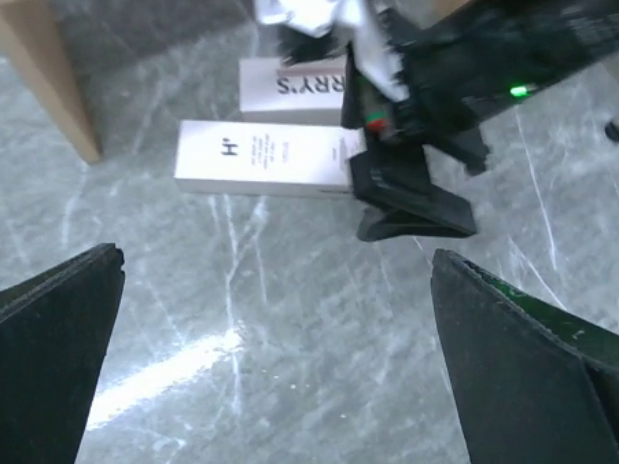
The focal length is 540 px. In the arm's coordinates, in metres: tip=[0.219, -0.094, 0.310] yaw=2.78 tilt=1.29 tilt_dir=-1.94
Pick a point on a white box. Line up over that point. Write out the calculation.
White box: pixel (304, 92)
Where the gripper would land: (278, 370)
Error right in the picture ≈ 0.018 m
Error up in the picture ≈ 0.237 m
Picture right, in the arm's axes = (cos(yaw), sin(yaw)) = (cos(2.78), sin(2.78)) = (-0.935, 0.354)
Picture up, in the arm's axes = (-sin(yaw), cos(yaw)) = (-0.354, -0.935)
Move = error right · picture right + error up · picture up = 0.018 · (-0.935, 0.354) + 0.237 · (-0.354, -0.935) = (-0.101, -0.215) m
Goal = tip + move = (0.219, -0.094) + (-0.101, -0.215) = (0.118, -0.309) m
Distance to move = √((-0.101)² + (-0.215)²) = 0.238 m
Lined up to begin with (within 0.02 m)? 0.238 ≥ 0.02, so no
